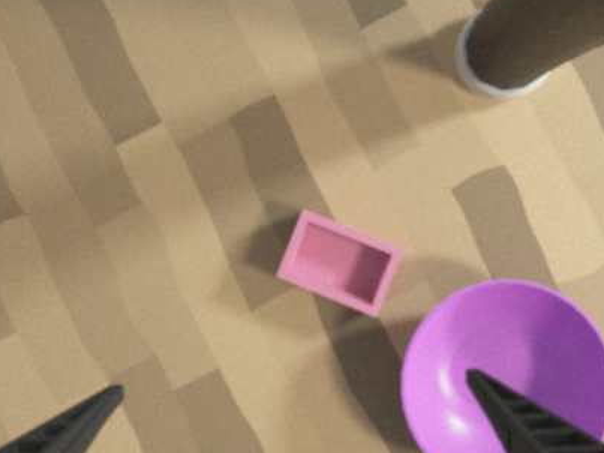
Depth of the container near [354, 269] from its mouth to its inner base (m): 0.023
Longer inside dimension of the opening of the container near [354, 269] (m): 0.082
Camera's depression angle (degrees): 85
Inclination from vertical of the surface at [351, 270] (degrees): 90
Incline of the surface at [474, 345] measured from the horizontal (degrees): 0
